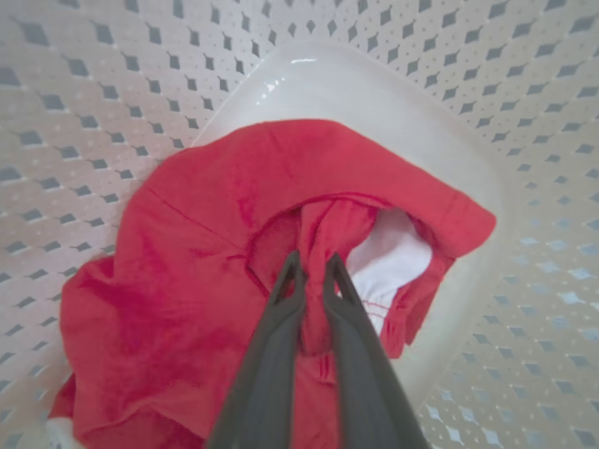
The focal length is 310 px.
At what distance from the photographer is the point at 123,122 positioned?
0.13 m

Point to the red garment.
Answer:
[188,261]

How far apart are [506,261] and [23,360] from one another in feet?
0.74

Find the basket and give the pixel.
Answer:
(576, 124)

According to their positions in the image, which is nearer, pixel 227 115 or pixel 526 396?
pixel 526 396

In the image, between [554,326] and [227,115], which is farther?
[227,115]

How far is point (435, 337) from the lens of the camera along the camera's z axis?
0.516ft

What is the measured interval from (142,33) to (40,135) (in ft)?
0.16

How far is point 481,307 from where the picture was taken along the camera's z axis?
142 mm

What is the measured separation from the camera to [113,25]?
0.324 feet

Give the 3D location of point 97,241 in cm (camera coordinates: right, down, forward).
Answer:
(-9.7, 0.8, 15.3)

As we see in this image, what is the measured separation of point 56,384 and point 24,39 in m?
0.15

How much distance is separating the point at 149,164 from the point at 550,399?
196 millimetres

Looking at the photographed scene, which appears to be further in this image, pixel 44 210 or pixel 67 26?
pixel 44 210

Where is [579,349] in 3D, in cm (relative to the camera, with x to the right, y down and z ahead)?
(9.8, 4.4, 9.9)

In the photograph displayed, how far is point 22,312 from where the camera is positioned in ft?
0.45

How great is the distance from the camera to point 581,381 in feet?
0.31

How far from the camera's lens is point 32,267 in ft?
0.43

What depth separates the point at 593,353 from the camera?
0.312 ft
